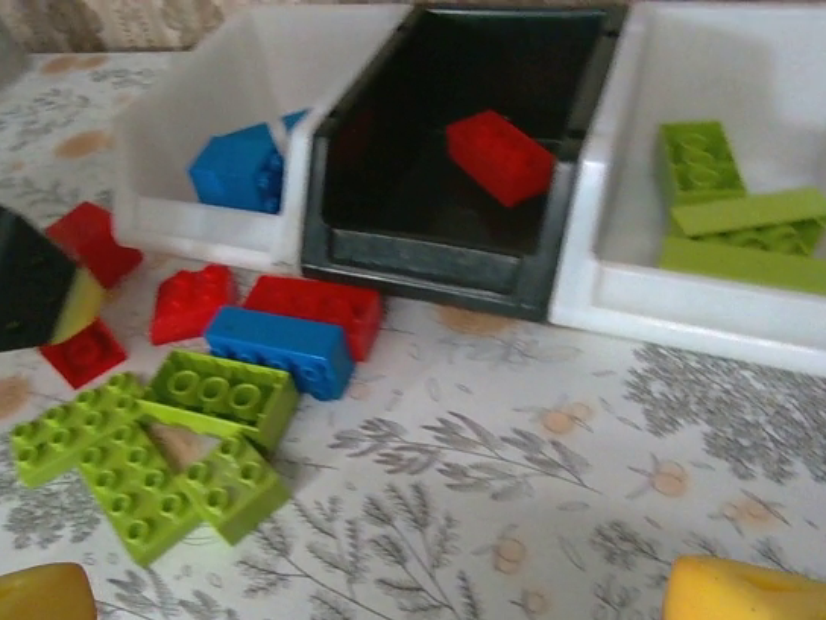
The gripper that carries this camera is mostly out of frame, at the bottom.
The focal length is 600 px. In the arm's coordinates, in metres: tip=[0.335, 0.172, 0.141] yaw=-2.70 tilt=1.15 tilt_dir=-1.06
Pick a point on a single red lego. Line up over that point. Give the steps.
Single red lego: pixel (498, 154)
Spot straight below the gripper: below the picture
Error right in the picture ≈ 0.058 m
Error up in the picture ≈ 0.271 m
Picture right, in the arm's axes = (cos(yaw), sin(yaw)) = (cos(-2.70), sin(-2.70)) = (-0.904, -0.427)
Picture up, in the arm's axes = (-sin(yaw), cos(yaw)) = (0.427, -0.904)
Move = error right · picture right + error up · picture up = 0.058 · (-0.904, -0.427) + 0.271 · (0.427, -0.904) = (0.063, -0.270) m
New position = tip + move = (0.335, 0.172) + (0.063, -0.270) = (0.398, -0.098) m
Length of the move = √(0.063² + (-0.270)²) = 0.277 m
Lined up before the move (within 0.02 m)? 0.277 ≥ 0.02, so no
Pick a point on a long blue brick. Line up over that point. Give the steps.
Long blue brick: pixel (277, 348)
Spot straight below the gripper: below the picture
Error right in the picture ≈ -0.057 m
Error up in the picture ≈ 0.142 m
Picture right, in the arm's axes = (cos(yaw), sin(yaw)) = (cos(-2.70), sin(-2.70)) = (-0.904, -0.427)
Picture up, in the arm's axes = (-sin(yaw), cos(yaw)) = (0.427, -0.904)
Move = error right · picture right + error up · picture up = -0.057 · (-0.904, -0.427) + 0.142 · (0.427, -0.904) = (0.112, -0.104) m
New position = tip + move = (0.335, 0.172) + (0.112, -0.104) = (0.447, 0.068) m
Length of the move = √(0.112² + (-0.104)²) = 0.153 m
Lined up before the move (within 0.02 m)? 0.153 ≥ 0.02, so no
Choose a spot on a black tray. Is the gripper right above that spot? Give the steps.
Black tray: pixel (415, 259)
Spot straight below the gripper: below the picture
Error right in the picture ≈ 0.007 m
Error up in the picture ≈ 0.178 m
Picture right, in the arm's axes = (cos(yaw), sin(yaw)) = (cos(-2.70), sin(-2.70)) = (-0.904, -0.427)
Picture up, in the arm's axes = (-sin(yaw), cos(yaw)) = (0.427, -0.904)
Move = error right · picture right + error up · picture up = 0.007 · (-0.904, -0.427) + 0.178 · (0.427, -0.904) = (0.070, -0.164) m
New position = tip + move = (0.335, 0.172) + (0.070, -0.164) = (0.405, 0.008) m
Length of the move = √(0.070² + (-0.164)²) = 0.178 m
Lined up (within 0.02 m)? 0.178 ≥ 0.02, so no
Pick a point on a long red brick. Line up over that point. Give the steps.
Long red brick: pixel (322, 304)
Spot straight below the gripper: below the picture
Error right in the picture ≈ -0.040 m
Error up in the picture ≈ 0.174 m
Picture right, in the arm's axes = (cos(yaw), sin(yaw)) = (cos(-2.70), sin(-2.70)) = (-0.904, -0.427)
Picture up, in the arm's axes = (-sin(yaw), cos(yaw)) = (0.427, -0.904)
Move = error right · picture right + error up · picture up = -0.040 · (-0.904, -0.427) + 0.174 · (0.427, -0.904) = (0.110, -0.140) m
New position = tip + move = (0.335, 0.172) + (0.110, -0.140) = (0.445, 0.032) m
Length of the move = √(0.110² + (-0.140)²) = 0.178 m
Lined up before the move (within 0.02 m)? 0.178 ≥ 0.02, so no
